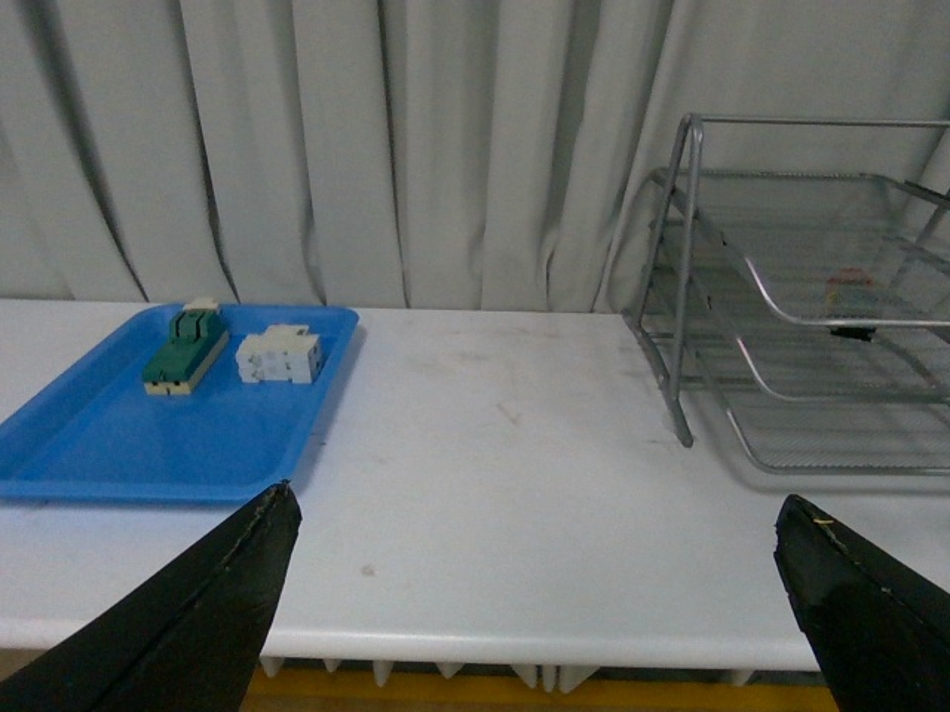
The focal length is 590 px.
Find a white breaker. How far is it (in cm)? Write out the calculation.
Position in the image: (278, 356)
Endpoints: (236, 353), (321, 353)
Span in the image = 321 - 236 = 85 px
True span ≈ 8.4 cm
Distance from the camera = focal length × true span / span in the image = 590 × 8.4 / 85 = 58.3 cm
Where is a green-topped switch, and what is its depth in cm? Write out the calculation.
Position in the image: (184, 349)
Endpoints: (155, 394), (216, 308)
Span in the image = √((216 - 155)² + (394 - 308)²) = 105 px
True span ≈ 11.5 cm
Distance from the camera = focal length × true span / span in the image = 590 × 11.5 / 105 = 64.6 cm
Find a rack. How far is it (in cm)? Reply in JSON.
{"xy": [699, 284], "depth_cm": 53.7}
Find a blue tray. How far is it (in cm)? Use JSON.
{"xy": [89, 444], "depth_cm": 53.0}
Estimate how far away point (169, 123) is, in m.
0.627
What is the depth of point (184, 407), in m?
0.580
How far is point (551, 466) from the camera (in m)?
0.514
